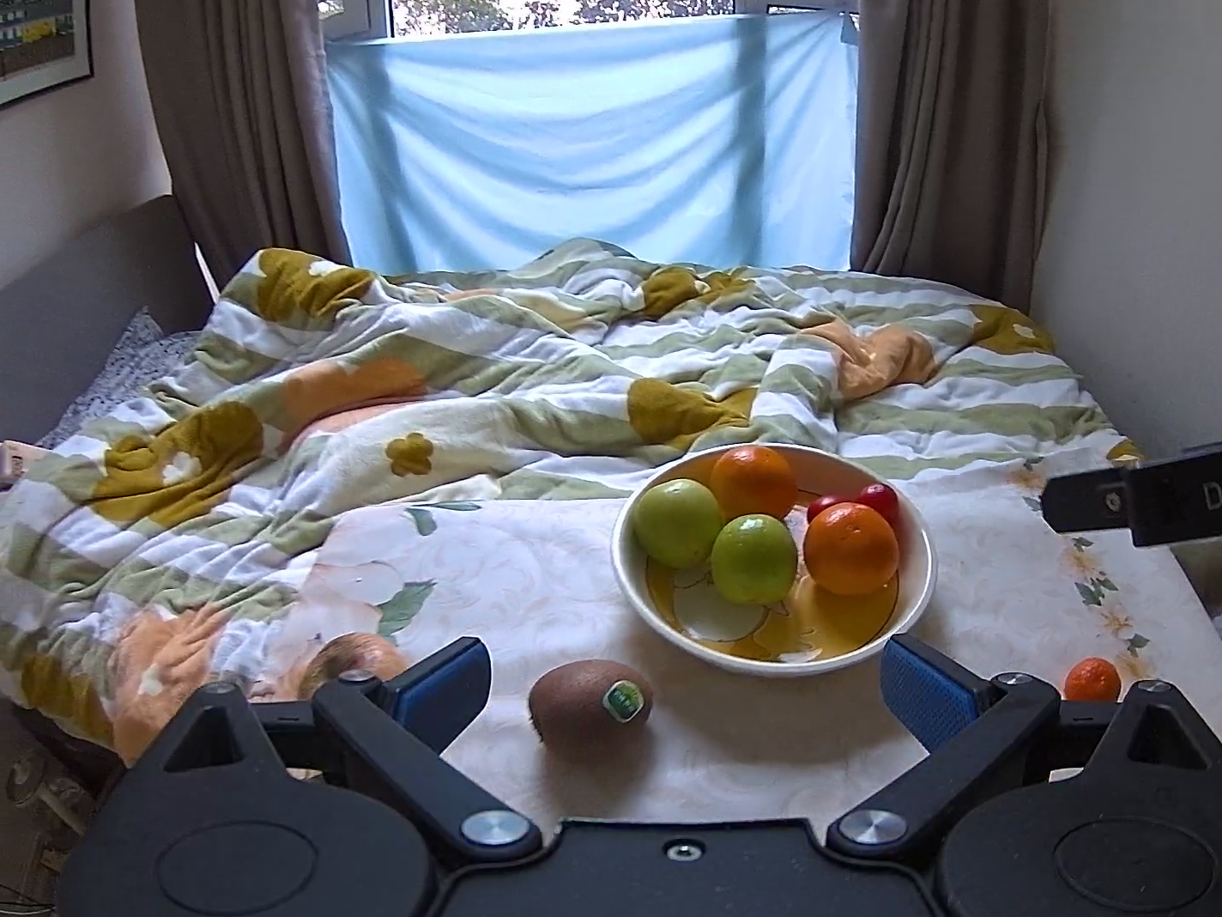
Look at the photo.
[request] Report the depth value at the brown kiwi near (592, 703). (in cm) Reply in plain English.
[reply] The brown kiwi near (592, 703) is at a depth of 29.3 cm.
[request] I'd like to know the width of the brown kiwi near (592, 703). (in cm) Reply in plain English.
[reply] From the image, the width of the brown kiwi near (592, 703) is estimated at 6.2 cm.
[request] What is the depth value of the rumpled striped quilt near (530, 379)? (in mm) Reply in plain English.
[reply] The z-distance from the camera to the rumpled striped quilt near (530, 379) is 925 mm.
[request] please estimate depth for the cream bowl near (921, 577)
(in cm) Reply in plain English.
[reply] The cream bowl near (921, 577) appears at a camera distance of 36.3 cm.
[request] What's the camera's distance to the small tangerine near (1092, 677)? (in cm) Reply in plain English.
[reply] Looking through the camera, the small tangerine near (1092, 677) is about 29.8 cm away.
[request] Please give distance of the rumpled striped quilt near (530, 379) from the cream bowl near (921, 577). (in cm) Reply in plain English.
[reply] Taking depth into account, the rumpled striped quilt near (530, 379) and the cream bowl near (921, 577) are 70.9 cm apart.
